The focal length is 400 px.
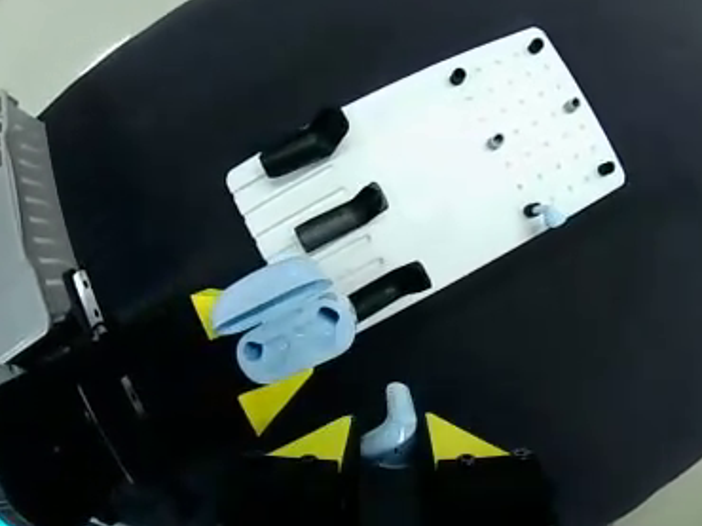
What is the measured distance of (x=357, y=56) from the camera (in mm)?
297

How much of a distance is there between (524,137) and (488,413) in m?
0.222

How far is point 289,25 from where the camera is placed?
30.2cm

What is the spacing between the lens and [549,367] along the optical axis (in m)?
0.288

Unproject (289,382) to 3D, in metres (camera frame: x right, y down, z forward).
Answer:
(-0.026, 0.048, 0.158)

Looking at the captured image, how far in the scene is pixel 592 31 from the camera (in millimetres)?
280

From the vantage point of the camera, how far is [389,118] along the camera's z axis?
292mm

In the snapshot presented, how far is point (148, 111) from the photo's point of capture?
0.313m

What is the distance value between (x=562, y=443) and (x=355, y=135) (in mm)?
309

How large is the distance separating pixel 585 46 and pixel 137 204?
16.60 inches

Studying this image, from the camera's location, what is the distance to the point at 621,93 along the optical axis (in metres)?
0.279

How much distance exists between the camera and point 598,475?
0.931 ft

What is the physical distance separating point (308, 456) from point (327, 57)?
30.1 cm

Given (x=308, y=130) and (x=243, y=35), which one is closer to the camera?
(x=308, y=130)

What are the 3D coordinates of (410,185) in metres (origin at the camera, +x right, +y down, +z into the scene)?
(0.043, -0.058, 0.291)
